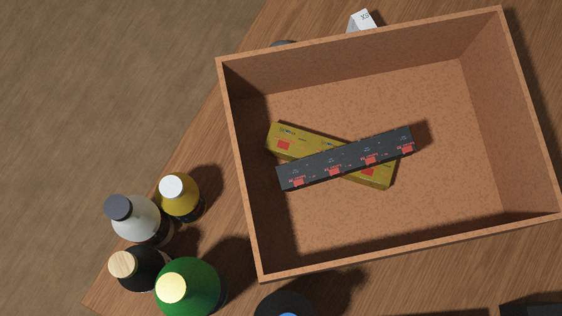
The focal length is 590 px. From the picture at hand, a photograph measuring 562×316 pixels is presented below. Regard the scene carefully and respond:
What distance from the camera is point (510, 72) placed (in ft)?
2.631

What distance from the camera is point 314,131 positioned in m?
0.934

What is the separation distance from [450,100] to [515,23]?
0.601 ft

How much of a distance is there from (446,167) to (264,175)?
0.288 meters

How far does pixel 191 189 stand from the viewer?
0.783m

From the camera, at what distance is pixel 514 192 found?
862mm

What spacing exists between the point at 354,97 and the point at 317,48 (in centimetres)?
16.9

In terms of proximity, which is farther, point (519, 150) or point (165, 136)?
point (165, 136)

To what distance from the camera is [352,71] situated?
36.29 inches

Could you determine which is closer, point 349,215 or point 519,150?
point 519,150

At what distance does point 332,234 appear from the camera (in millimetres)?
897

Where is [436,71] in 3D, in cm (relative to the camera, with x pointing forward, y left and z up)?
(96.2, -25.6, 14.1)

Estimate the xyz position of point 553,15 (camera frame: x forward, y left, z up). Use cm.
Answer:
(99.3, -46.2, 24.1)

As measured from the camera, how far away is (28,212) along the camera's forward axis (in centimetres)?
165.0

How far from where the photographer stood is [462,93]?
0.954m

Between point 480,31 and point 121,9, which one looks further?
point 121,9

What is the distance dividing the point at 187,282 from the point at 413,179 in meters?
0.444
